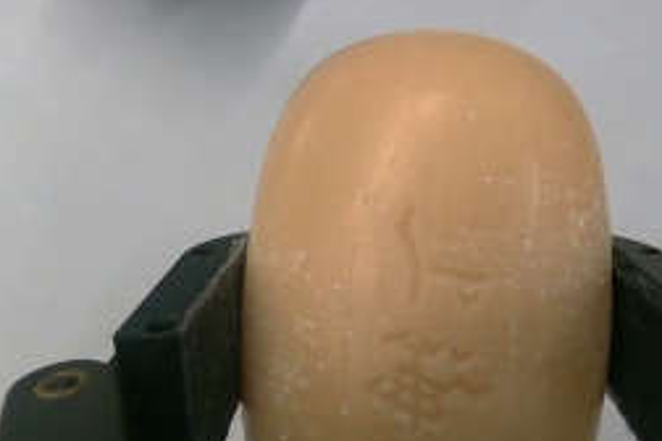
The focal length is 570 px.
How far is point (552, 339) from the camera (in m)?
0.082
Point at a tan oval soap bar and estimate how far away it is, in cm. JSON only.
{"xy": [426, 271], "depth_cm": 7.9}
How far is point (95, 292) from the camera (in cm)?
18.6
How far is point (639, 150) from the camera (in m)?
0.183
